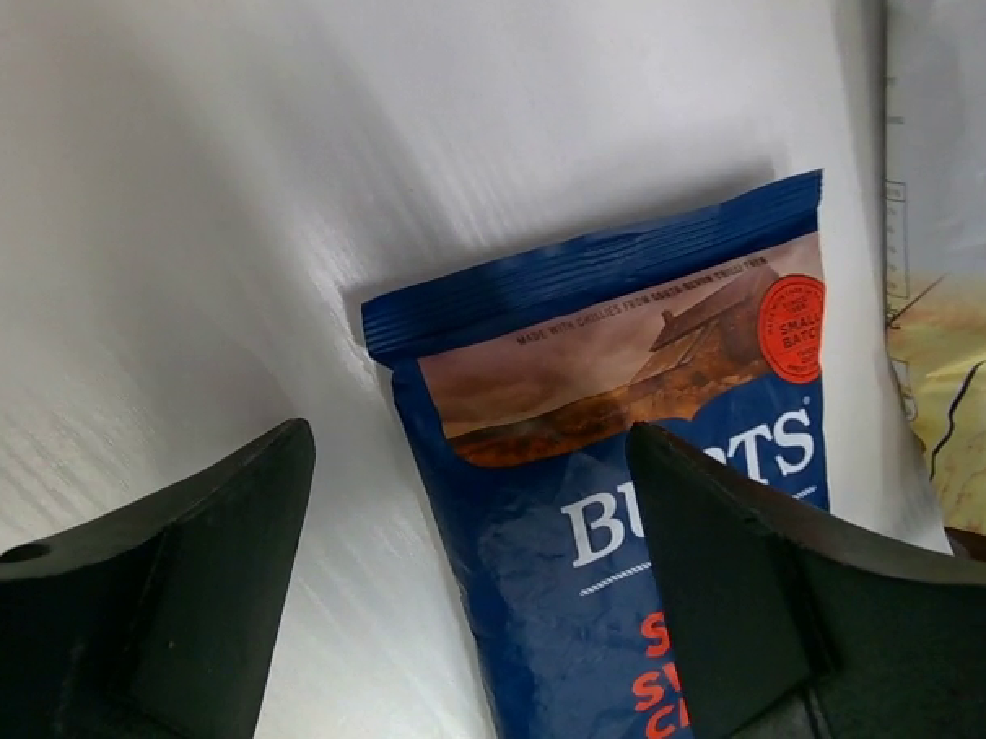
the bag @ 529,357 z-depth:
15.2 cm
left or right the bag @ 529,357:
Right
